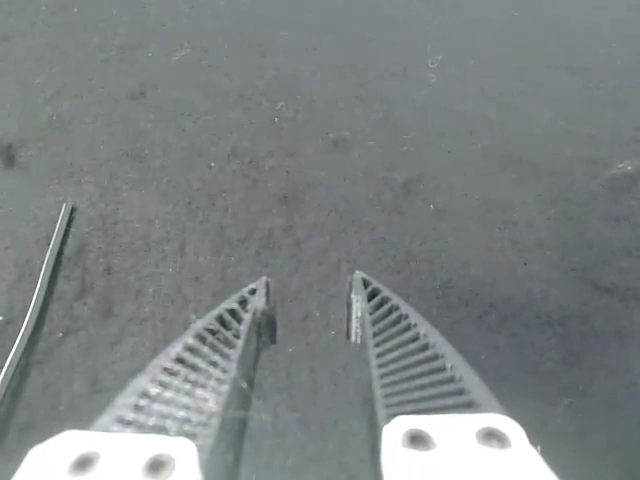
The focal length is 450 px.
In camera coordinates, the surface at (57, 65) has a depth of 12.3 inches.
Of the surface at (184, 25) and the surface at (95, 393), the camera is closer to the surface at (95, 393).
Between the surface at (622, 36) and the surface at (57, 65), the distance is 14.5 inches.
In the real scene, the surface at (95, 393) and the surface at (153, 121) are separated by 6.3 inches, point to point.
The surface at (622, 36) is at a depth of 10.9 inches.
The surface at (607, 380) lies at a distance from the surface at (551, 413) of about 1.1 inches.
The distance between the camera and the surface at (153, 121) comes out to 11.0 inches.
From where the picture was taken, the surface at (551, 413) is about 7.2 inches away.
